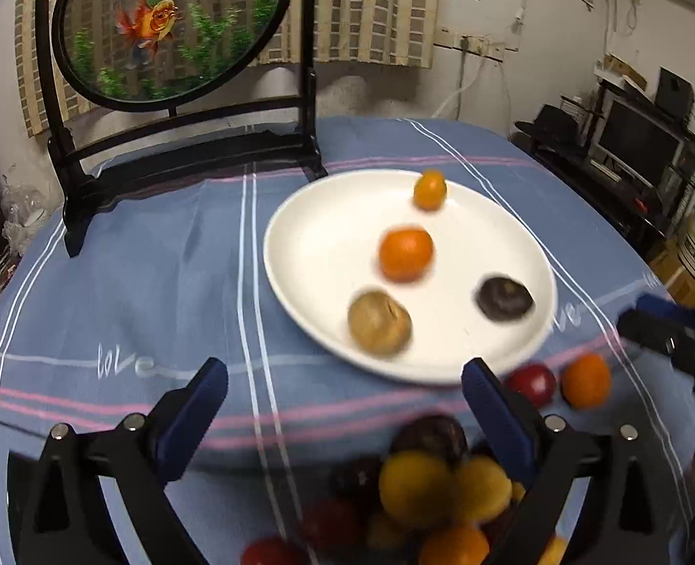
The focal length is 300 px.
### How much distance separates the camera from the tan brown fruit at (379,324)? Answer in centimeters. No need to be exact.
18 centimeters, roughly.

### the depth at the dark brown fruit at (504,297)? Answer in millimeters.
That's 213 millimeters.

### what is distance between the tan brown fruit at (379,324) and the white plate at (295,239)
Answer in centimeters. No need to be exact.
Best guess: 12 centimeters.

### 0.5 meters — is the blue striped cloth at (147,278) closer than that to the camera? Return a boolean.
true

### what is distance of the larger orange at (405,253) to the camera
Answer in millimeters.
The depth is 220 millimeters.

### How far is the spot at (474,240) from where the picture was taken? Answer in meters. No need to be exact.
Somewhere near 0.29 meters.

